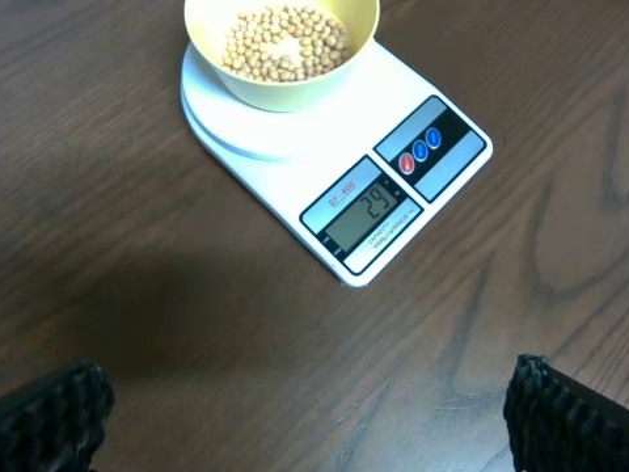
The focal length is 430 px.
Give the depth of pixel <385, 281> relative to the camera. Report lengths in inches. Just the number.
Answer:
11.2
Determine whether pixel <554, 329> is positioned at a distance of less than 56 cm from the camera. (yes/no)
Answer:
Yes.
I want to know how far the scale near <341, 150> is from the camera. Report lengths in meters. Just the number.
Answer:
0.294
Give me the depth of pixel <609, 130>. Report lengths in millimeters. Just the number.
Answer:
331
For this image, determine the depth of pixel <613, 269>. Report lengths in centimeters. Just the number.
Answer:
29.2
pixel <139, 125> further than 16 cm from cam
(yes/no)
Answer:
Yes.
